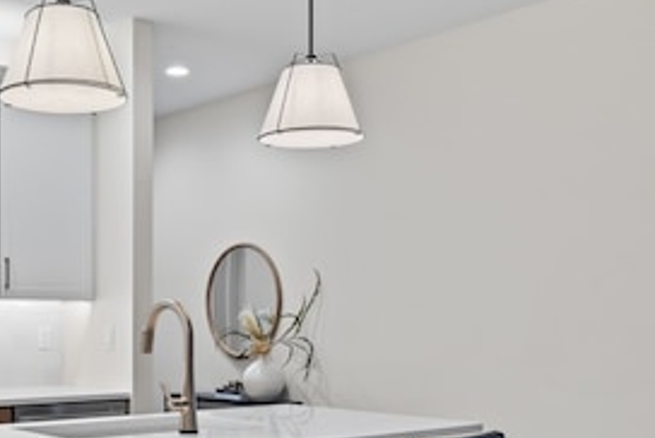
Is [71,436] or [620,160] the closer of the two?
[71,436]

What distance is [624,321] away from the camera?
4315 mm

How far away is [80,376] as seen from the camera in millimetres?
4892

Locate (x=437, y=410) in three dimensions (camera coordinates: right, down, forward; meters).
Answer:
(0.55, 0.98, 4.96)

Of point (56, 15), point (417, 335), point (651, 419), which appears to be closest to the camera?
point (56, 15)

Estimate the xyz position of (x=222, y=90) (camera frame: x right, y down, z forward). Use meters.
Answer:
(-0.68, -0.81, 6.22)

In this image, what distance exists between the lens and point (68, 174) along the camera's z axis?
15.7ft

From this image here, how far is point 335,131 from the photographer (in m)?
3.24

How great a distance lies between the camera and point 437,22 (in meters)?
4.99

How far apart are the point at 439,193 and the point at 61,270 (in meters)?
1.95

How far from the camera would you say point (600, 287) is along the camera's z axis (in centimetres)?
440

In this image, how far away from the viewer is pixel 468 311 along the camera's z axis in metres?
4.86

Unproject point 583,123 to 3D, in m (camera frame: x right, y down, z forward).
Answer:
(1.11, -0.40, 4.53)

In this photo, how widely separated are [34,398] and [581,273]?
8.22 ft

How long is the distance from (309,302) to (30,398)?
198cm

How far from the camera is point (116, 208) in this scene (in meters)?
4.78

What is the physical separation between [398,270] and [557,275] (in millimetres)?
935

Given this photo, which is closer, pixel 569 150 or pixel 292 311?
pixel 569 150

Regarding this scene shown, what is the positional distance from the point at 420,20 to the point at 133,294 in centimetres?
194

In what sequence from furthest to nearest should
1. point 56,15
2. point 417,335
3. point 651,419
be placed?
point 417,335 → point 651,419 → point 56,15

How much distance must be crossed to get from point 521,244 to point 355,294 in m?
1.08

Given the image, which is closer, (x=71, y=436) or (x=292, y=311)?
(x=71, y=436)

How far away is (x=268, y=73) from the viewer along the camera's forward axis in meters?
5.84
